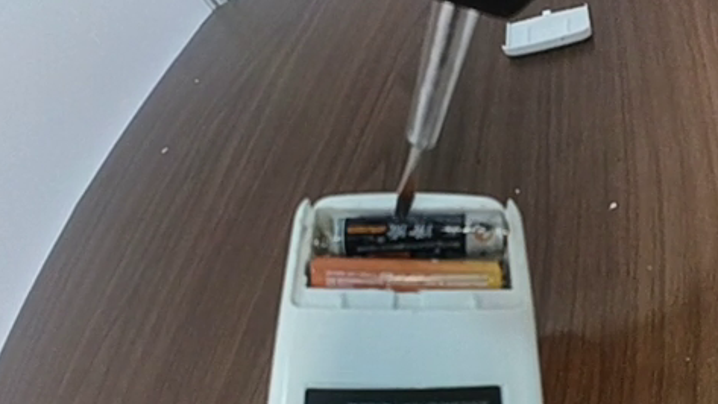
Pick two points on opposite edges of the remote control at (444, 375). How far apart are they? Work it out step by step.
Actual size: about 5.3 cm
Endpoints: (270, 375), (541, 375)
Apparent size = 541 - 270 = 271 px
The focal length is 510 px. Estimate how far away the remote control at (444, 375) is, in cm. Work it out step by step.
Distance from the camera = focal length * actual size / apparent size = 510 * 5.3 / 271 = 10.0 cm
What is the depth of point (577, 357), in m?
0.16
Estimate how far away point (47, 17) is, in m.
0.52
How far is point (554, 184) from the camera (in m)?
0.20
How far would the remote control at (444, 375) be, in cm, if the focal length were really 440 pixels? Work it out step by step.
Distance from the camera = focal length * actual size / apparent size = 440 * 5.3 / 271 = 8.6 cm
